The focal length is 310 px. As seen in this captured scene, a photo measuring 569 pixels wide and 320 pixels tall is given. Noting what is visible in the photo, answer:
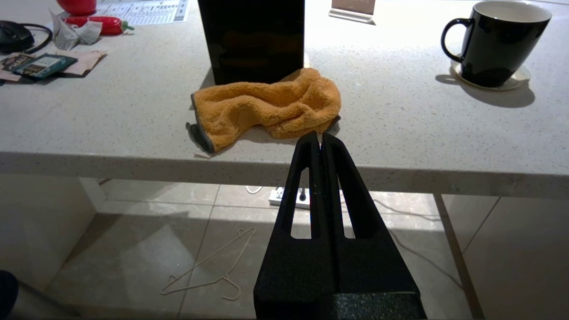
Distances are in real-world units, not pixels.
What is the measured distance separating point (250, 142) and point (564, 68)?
19.78 inches

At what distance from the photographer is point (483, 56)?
0.416 meters

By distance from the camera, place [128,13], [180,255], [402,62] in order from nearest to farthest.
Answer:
[402,62], [128,13], [180,255]

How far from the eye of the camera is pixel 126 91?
0.457 m

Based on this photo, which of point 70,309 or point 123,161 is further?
point 70,309

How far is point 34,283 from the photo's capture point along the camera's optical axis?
4.105ft

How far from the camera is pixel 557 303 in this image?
77.1 centimetres

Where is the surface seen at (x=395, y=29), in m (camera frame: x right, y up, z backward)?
(0.226, 0.265, -0.620)

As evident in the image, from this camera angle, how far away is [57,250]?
134.3 cm

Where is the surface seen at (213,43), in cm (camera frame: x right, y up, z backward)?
(-9.5, 15.5, -41.4)

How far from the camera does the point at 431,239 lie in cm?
134.9

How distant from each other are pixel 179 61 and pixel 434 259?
125.6cm

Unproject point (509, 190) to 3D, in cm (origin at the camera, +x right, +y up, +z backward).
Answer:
(25.1, -3.4, -33.6)

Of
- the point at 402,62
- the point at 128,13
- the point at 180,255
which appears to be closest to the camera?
the point at 402,62

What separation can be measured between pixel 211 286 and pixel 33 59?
1000mm

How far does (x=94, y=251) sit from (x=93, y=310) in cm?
27.6

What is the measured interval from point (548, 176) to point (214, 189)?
1.465 meters

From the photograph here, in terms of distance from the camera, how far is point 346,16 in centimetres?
68.2

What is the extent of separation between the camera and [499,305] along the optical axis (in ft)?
3.388

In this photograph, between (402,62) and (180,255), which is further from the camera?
(180,255)

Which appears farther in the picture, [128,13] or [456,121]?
[128,13]

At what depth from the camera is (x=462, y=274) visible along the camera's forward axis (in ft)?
4.039

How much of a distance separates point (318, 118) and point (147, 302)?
3.970ft
